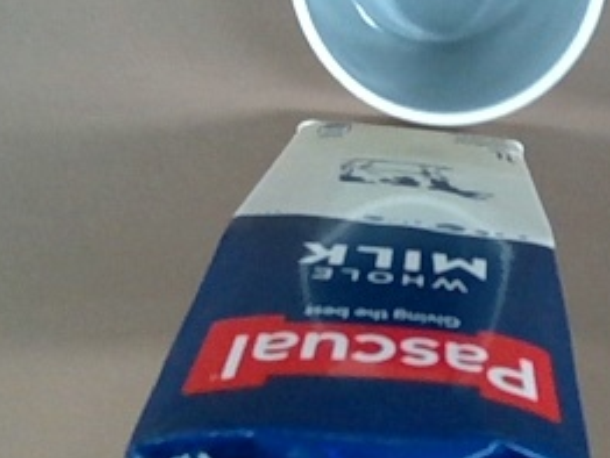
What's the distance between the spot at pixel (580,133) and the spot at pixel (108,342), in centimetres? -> 21.0
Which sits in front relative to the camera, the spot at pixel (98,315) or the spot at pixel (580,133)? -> spot at pixel (580,133)
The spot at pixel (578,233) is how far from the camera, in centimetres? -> 34.4
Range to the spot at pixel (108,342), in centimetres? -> 38.8
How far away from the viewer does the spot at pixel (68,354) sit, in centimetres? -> 39.2
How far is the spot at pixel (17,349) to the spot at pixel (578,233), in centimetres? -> 23.5
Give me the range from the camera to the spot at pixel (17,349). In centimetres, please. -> 39.4
